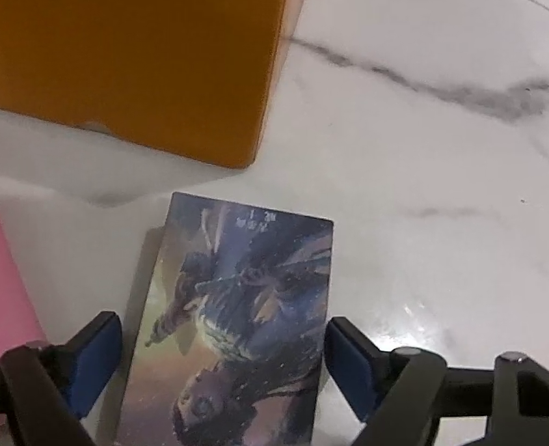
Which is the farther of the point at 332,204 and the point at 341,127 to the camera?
the point at 341,127

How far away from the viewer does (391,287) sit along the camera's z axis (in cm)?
18.5

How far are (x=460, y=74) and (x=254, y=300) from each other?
0.632 ft

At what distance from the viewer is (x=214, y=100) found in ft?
0.523

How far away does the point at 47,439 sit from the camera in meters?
0.060

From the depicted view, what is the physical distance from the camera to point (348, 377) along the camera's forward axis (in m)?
0.117

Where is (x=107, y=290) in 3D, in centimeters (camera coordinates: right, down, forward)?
(-5.9, 2.4, 16.6)

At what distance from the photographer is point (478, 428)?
15.4cm

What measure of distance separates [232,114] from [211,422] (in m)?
0.100

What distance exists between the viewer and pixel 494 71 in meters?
0.261

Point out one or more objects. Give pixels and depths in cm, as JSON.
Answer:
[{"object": "card box", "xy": [234, 318], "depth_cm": 13.2}, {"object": "marble table", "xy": [461, 135], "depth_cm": 23.0}]

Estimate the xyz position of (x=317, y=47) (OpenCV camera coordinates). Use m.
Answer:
(0.024, -0.091, 0.243)

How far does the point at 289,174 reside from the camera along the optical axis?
0.202m

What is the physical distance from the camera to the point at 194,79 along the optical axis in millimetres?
152

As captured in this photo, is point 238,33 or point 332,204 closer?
point 238,33

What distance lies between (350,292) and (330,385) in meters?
0.037

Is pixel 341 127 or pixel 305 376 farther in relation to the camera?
pixel 341 127

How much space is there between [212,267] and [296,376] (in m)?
0.039
